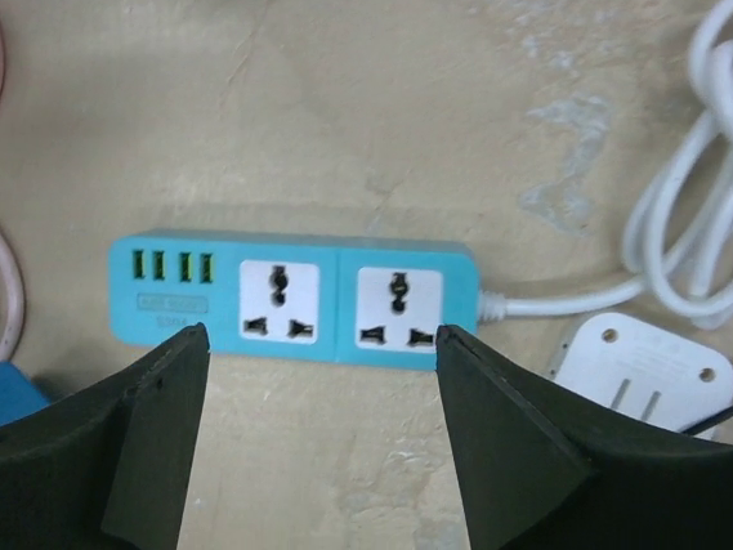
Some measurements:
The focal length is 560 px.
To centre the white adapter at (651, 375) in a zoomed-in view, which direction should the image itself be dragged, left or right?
Left.
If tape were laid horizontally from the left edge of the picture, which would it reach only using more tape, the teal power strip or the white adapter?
The white adapter.
